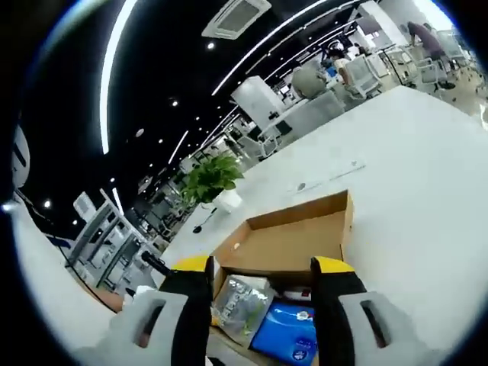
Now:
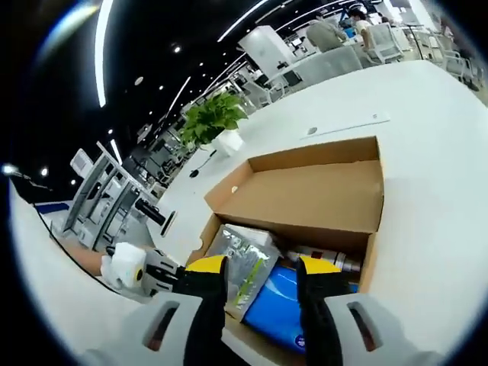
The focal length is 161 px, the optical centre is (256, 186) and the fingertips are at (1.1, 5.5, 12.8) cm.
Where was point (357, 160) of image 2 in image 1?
[334, 211]
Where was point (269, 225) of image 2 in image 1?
[266, 272]
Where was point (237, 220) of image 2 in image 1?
[240, 271]
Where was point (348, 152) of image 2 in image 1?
[326, 206]
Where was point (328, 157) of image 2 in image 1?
[311, 212]
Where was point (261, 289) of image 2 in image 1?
[263, 320]
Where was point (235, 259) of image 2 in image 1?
[241, 301]
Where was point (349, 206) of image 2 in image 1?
[326, 253]
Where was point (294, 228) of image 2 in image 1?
[287, 273]
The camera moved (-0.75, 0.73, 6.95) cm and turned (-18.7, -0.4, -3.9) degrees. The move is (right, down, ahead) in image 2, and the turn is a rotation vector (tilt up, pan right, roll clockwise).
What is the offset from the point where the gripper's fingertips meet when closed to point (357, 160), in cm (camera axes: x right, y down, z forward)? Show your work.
In image 1: (334, 211)
Lens distortion: too large to triangulate
Depth ≈ 24.7 cm
Right of the camera ≈ 18.2 cm
Down from the camera ≈ -4.8 cm
Offset = (right, down, depth) - fingertips = (18.2, -4.8, 24.7) - (1.1, 5.5, 12.8) = (17.1, -10.3, 11.9) cm
Would closing now pinch that exact spot? no
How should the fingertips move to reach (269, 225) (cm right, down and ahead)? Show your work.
In image 1: (266, 272)
Lens distortion: too large to triangulate
Depth ≈ 25.1 cm
Right of the camera = (x - centre x) · depth / focal length = (269 - 256) · 25.1 / 161 = 2.0 cm
Down from the camera = (y - centre y) · depth / focal length = (225 - 186) · 25.1 / 161 = 6.1 cm
Offset = (right, down, depth) - fingertips = (2.0, 6.1, 25.1) - (1.1, 5.5, 12.8) = (0.9, 0.6, 12.3) cm
Would closing now pinch that exact spot? no
